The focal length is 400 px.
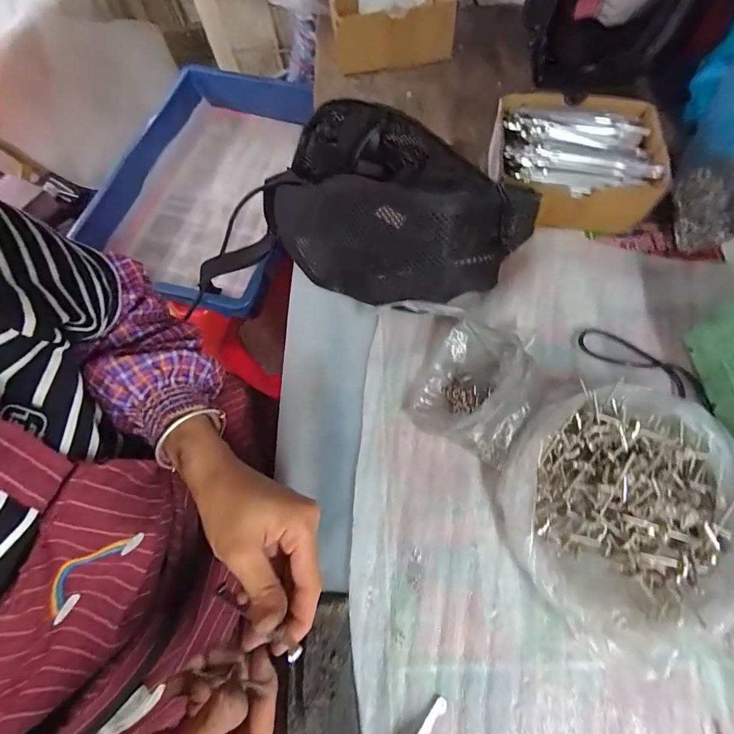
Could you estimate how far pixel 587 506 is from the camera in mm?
324

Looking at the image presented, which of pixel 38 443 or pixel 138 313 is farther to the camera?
pixel 138 313

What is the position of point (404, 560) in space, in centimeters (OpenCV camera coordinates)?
(3.1, 15.5, 33.1)

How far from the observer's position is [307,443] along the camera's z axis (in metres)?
0.372

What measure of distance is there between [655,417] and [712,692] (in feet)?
0.634

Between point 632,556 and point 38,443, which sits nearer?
point 38,443

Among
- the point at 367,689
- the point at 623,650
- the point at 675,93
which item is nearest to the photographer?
the point at 623,650

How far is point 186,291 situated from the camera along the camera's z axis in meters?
0.523

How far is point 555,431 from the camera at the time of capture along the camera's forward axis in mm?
326

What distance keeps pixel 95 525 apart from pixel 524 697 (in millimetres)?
315

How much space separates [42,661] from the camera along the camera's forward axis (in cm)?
27.2

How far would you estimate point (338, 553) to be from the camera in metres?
0.333

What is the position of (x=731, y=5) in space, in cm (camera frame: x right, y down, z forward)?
(37.5, -37.2, 37.3)

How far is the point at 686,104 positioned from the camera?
1.375 feet

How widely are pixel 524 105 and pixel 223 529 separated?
48.4 centimetres

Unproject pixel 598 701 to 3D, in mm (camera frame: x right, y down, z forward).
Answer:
(166, 238, 293)

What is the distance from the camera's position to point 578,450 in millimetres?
329

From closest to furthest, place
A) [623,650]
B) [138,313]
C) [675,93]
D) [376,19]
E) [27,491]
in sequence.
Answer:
[27,491]
[623,650]
[138,313]
[675,93]
[376,19]

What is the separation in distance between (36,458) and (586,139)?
50.6cm

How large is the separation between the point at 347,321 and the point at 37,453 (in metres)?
0.251

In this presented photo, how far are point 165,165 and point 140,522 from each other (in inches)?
24.33

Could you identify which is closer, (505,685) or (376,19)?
(505,685)

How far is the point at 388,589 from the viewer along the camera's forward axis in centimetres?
32.7
